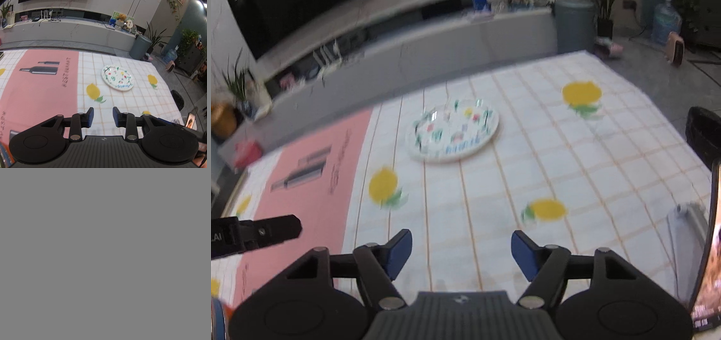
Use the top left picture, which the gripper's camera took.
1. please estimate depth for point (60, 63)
36.7 cm
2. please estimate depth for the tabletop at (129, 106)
33.2 cm
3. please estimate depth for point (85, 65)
40.3 cm
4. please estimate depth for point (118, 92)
35.8 cm
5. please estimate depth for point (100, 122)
26.4 cm
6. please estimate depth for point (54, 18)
104.1 cm
